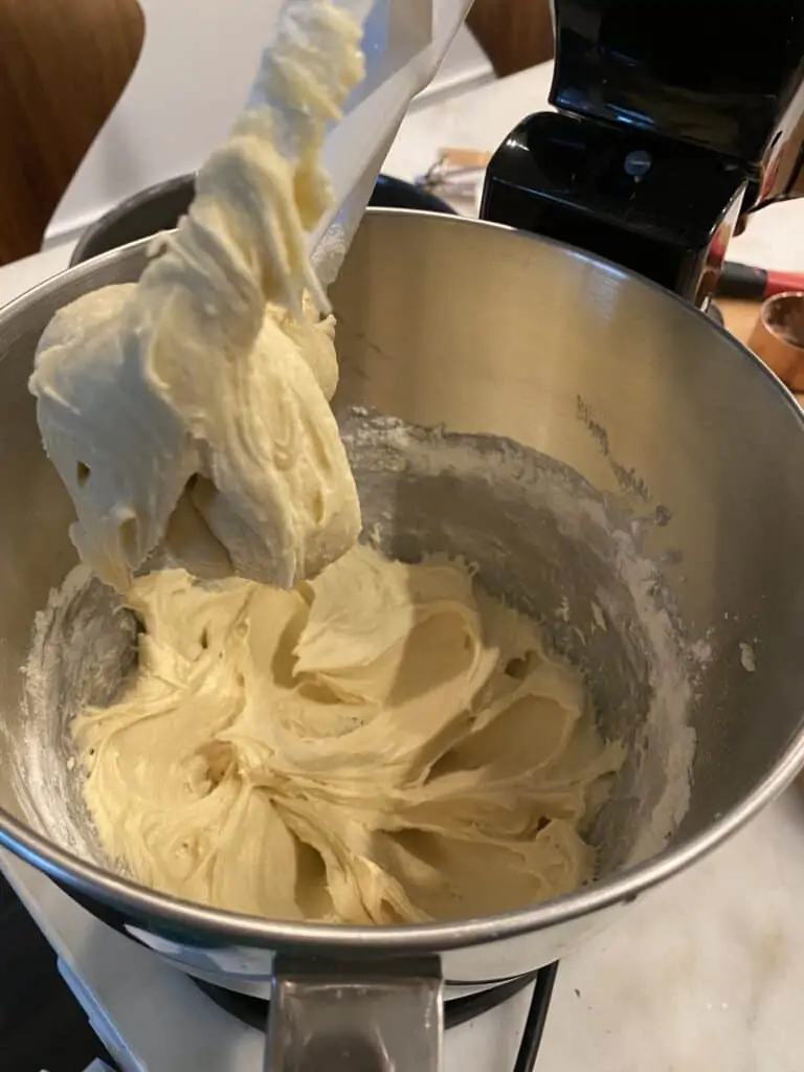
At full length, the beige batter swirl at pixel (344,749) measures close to 0.160 meters.
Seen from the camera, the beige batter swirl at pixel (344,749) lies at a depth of 0.444 meters.
